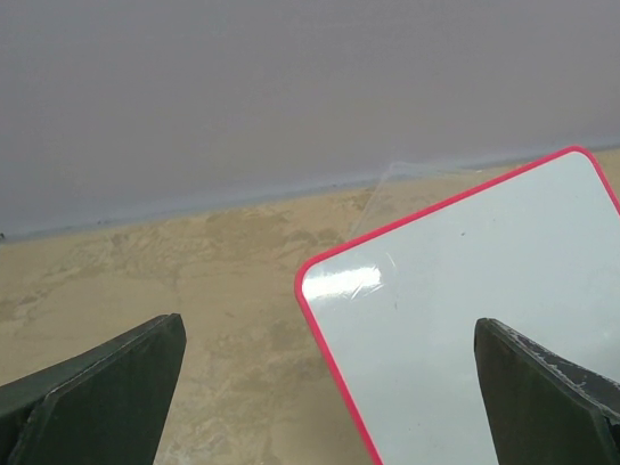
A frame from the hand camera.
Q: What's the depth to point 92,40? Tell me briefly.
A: I'd estimate 562 mm.
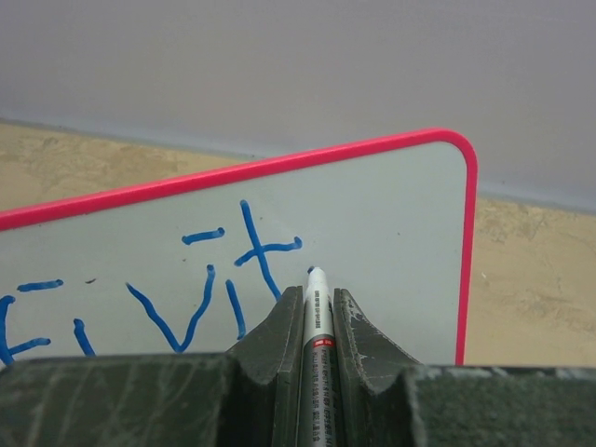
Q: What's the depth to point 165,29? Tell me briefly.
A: I'd estimate 547 mm.
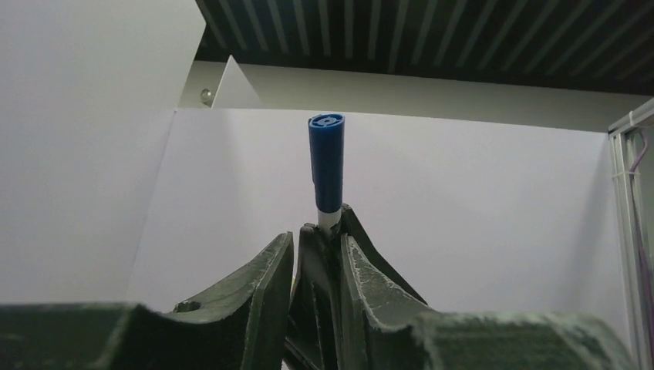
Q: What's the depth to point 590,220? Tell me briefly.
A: I'd estimate 657 mm.
